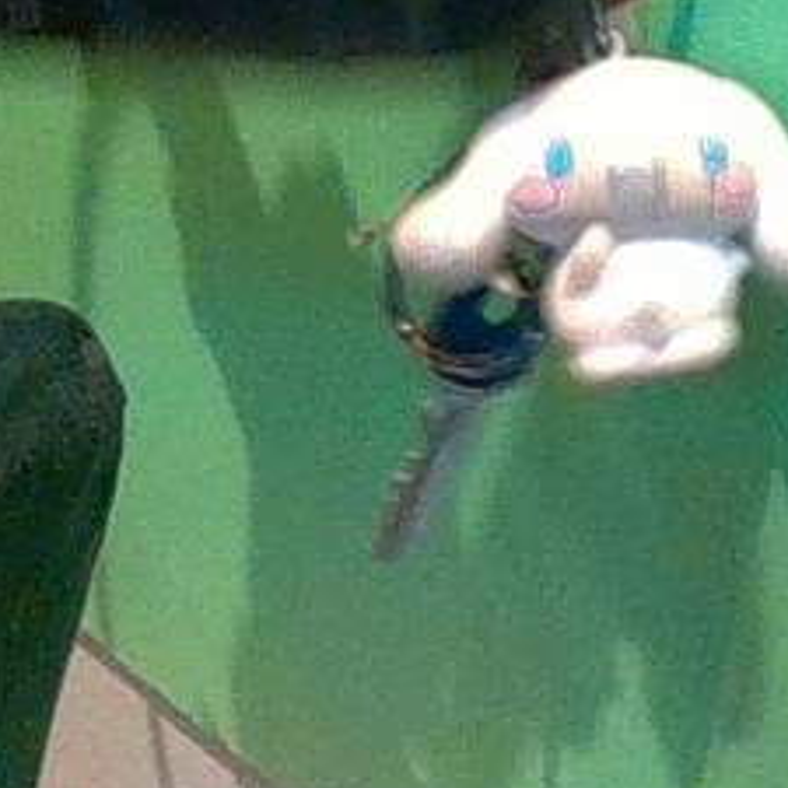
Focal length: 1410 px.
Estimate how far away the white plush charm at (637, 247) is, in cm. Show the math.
Real size ~ 3.5 cm
Endpoints: (512, 106), (731, 353)
Size in the image = sqrt((731 - 512)**2 + (353 - 106)**2) = 330 px
Depth = focal length * real size / size in the image = 1410 * 3.5 / 330 = 15.0 cm
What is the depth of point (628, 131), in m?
0.145
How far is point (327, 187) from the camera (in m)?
0.216
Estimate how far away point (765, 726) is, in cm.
20.8
